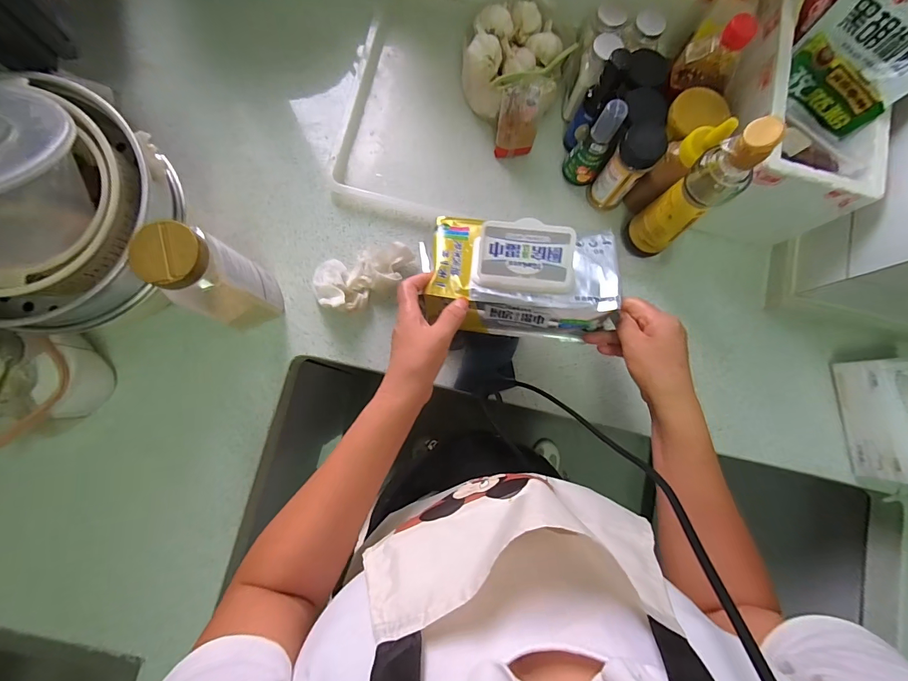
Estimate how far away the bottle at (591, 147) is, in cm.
54.7
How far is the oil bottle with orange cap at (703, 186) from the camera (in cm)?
48.4
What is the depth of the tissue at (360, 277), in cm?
55.7
